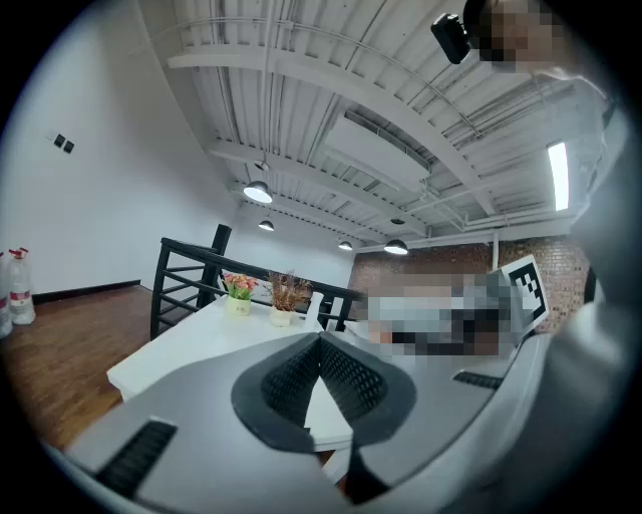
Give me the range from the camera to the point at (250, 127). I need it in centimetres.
252.7 cm from the camera.
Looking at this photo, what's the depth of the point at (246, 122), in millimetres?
Depth: 2377 mm.
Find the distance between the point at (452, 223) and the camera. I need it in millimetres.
The camera is 3360 mm from the point at (452, 223).
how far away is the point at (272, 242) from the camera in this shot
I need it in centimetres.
That's 752.2 cm.
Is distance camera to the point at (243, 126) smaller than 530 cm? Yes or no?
Yes.
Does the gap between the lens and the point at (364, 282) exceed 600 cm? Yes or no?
Yes.
